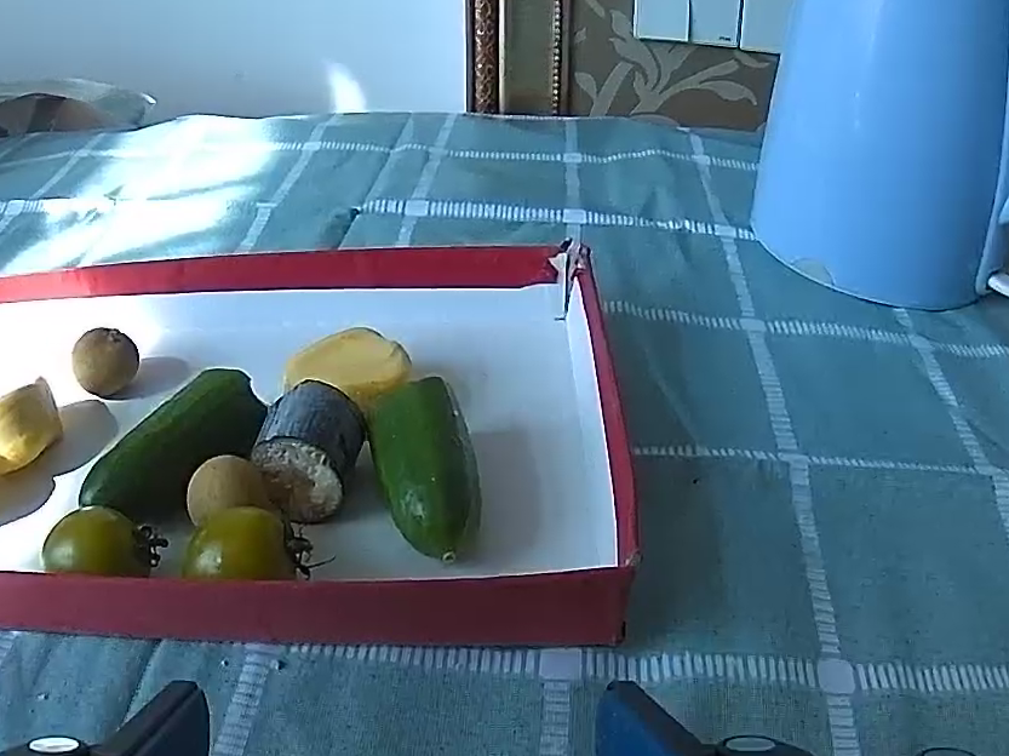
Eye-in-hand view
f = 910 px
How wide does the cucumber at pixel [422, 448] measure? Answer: 3.2 centimetres
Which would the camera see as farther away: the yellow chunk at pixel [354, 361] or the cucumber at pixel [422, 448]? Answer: the yellow chunk
